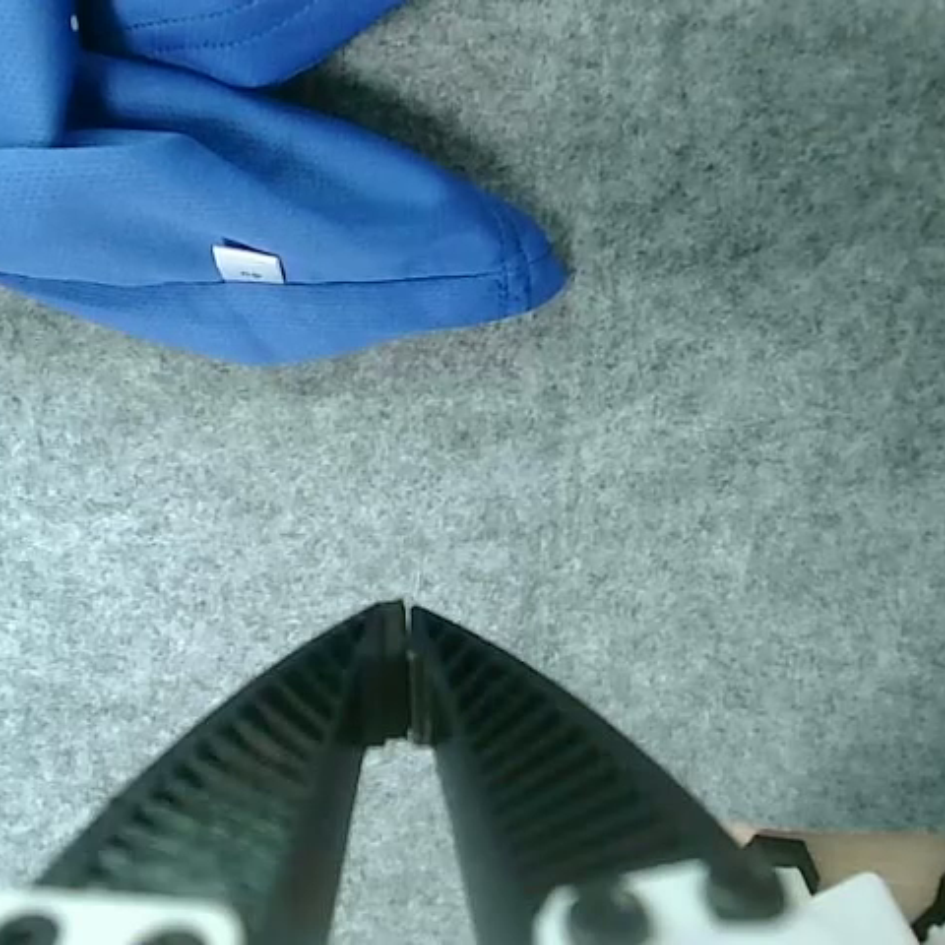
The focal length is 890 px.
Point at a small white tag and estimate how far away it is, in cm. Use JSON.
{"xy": [239, 264], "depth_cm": 19.3}
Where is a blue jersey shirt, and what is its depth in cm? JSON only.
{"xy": [91, 156], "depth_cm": 17.2}
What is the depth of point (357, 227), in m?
0.191
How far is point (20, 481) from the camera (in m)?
0.249
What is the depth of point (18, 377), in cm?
24.2
